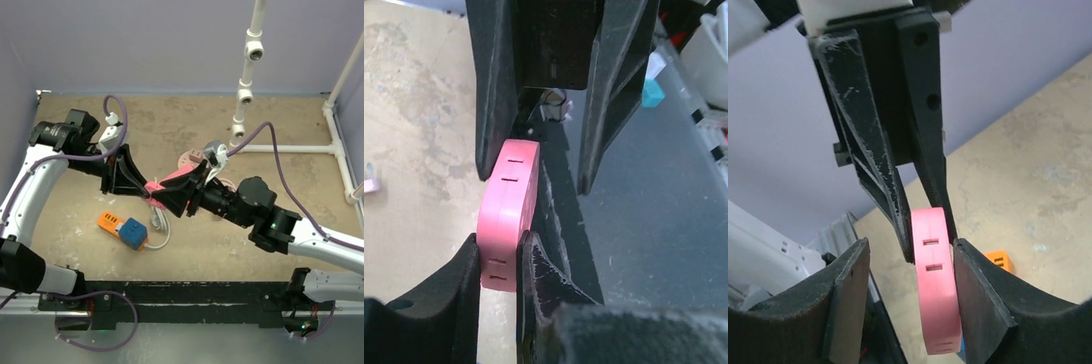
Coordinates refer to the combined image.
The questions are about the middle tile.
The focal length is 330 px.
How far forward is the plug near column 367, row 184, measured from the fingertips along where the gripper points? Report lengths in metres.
0.193 m.
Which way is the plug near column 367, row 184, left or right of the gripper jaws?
Left.
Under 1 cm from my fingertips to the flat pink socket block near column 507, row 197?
No.
